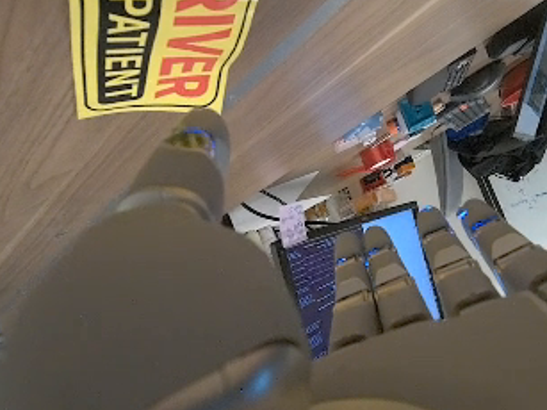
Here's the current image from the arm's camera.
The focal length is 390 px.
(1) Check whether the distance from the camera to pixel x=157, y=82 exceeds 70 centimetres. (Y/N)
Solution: N
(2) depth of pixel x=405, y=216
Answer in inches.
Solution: 45.1 inches
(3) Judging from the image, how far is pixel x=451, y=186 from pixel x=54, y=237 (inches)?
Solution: 58.3 inches
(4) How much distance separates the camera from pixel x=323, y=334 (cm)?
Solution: 80.6 centimetres
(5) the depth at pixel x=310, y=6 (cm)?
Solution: 27.7 centimetres
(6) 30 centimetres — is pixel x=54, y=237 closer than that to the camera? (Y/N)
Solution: N
